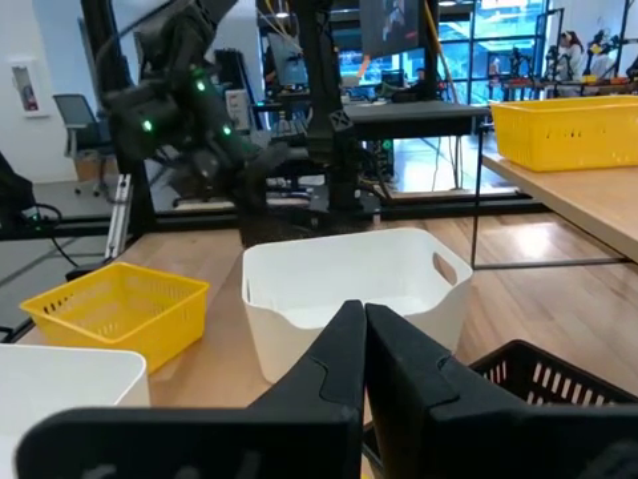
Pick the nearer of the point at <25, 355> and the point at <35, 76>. the point at <25, 355>
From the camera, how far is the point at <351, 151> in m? ~0.720 m
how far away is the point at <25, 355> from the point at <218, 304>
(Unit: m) ~0.239 m
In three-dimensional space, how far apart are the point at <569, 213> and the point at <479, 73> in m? ~4.246 m
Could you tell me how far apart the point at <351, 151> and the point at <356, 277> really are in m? ~0.301 m
